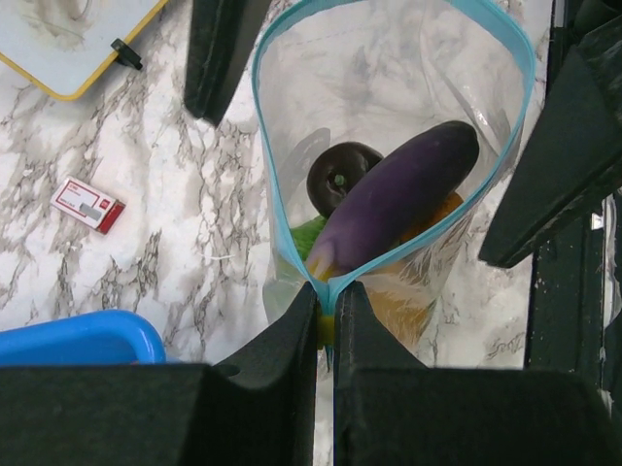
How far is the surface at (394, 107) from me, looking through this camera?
About 45 cm.

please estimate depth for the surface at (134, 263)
About 45 cm.

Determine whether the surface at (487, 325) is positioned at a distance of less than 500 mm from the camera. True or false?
True.

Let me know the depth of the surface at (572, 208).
About 9 cm.

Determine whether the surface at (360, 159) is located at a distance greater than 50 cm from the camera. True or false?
False.

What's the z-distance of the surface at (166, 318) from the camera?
About 43 cm.

